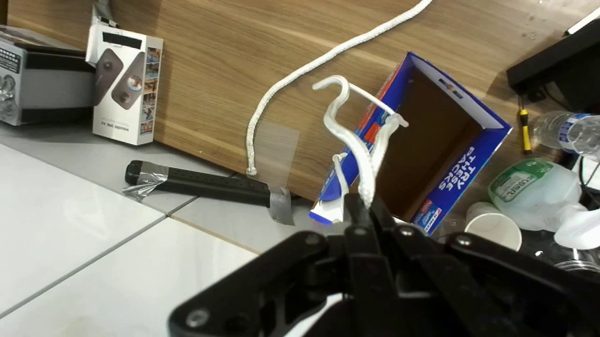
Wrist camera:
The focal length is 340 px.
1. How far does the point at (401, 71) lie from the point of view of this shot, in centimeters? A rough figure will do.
around 46 centimeters
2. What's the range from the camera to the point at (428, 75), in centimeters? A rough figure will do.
around 50 centimeters
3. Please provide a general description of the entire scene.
A dark gripper extends from the bottom of the view over a cluttered wooden surface beside pale tiles. An open blue box lies near the centre, with a white cord to its left and boxed items further left. Bottles, a white cup and other items are gathered on the right.
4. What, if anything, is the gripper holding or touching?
The gripper appears to be holding a white, rope-like object.
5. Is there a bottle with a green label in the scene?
Yes, there is.
